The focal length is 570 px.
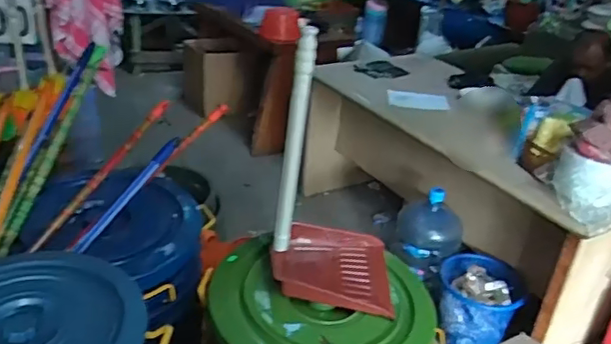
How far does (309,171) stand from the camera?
2800 mm

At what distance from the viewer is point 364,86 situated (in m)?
2.514

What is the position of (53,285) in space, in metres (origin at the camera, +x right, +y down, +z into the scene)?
(-0.443, 0.199, 1.008)

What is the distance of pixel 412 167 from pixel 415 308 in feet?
4.363

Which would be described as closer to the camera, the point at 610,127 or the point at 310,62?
the point at 310,62

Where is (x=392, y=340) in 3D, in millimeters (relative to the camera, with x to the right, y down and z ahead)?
(176, 340, 1159)

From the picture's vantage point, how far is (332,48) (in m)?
2.915

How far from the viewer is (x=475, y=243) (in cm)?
232.2

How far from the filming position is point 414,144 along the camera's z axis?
2.431 metres

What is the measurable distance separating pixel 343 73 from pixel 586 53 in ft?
3.230

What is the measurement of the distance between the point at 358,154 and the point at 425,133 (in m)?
0.427

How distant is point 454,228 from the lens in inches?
83.66

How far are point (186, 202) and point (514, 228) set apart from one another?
1.284 meters

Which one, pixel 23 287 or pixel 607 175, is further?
pixel 607 175

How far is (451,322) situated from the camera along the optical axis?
2.011m

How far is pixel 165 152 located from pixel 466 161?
1356mm

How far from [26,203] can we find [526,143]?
4.793ft

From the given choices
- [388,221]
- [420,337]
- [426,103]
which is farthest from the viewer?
[388,221]

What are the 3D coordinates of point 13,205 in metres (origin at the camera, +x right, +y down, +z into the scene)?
(-0.612, 0.070, 1.202)

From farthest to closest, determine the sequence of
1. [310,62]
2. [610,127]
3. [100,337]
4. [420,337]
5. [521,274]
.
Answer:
[521,274]
[610,127]
[420,337]
[310,62]
[100,337]

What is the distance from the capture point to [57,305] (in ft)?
3.182

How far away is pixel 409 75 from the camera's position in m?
2.575

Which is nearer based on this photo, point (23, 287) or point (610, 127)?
point (23, 287)
